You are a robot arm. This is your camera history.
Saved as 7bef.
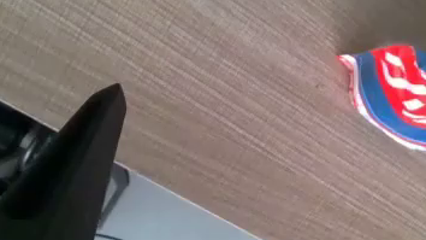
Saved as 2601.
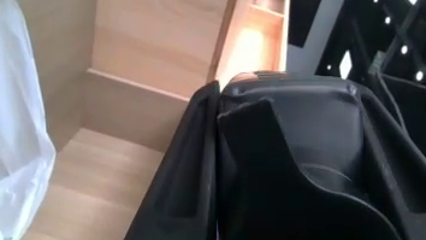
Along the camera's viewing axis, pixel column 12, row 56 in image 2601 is 0.429 m out.
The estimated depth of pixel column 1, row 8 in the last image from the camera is 0.403 m.
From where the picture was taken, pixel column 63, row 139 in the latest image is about 0.801 m away.
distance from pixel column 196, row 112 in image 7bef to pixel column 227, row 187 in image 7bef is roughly 0.062 m
